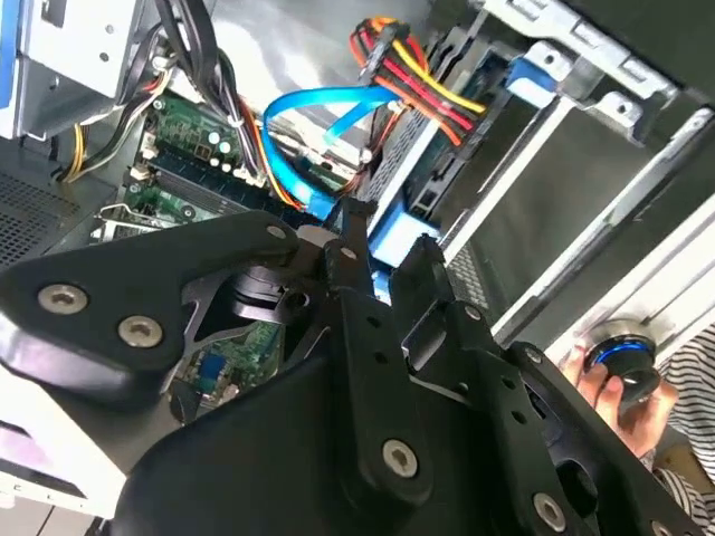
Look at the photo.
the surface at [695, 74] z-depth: 5.7 inches
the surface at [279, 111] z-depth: 7.9 inches
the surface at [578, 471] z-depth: 3.8 inches
